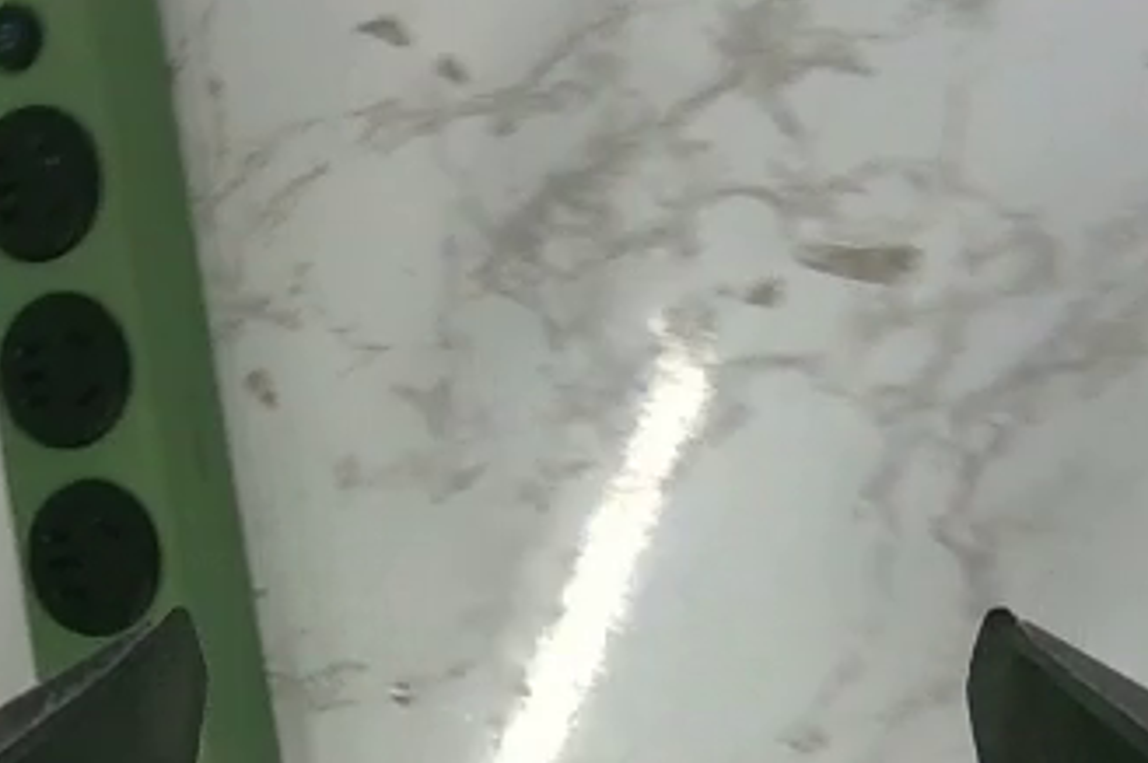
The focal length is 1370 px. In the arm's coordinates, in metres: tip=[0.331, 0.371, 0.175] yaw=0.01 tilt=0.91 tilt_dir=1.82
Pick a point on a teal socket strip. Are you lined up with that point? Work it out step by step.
Teal socket strip: pixel (50, 22)
Where the gripper would land if it went straight down: (804, 562)
Gap right in the picture: about -0.171 m
Gap up in the picture: about 0.128 m
Picture right, in the arm's axes = (cos(yaw), sin(yaw)) = (cos(0.01), sin(0.01)) = (1.000, 0.010)
Picture up, in the arm's axes = (-sin(yaw), cos(yaw)) = (-0.010, 1.000)
Move = gap right * picture right + gap up * picture up = -0.171 * (1.000, 0.010) + 0.128 * (-0.010, 1.000) = (-0.172, 0.126) m
New position = tip + move = (0.331, 0.371) + (-0.172, 0.126) = (0.159, 0.497) m
Distance to move = sqrt((-0.172)^2 + 0.126^2) = 0.213 m
Lined up (within 0.02 m)? 0.213 >= 0.02, so no
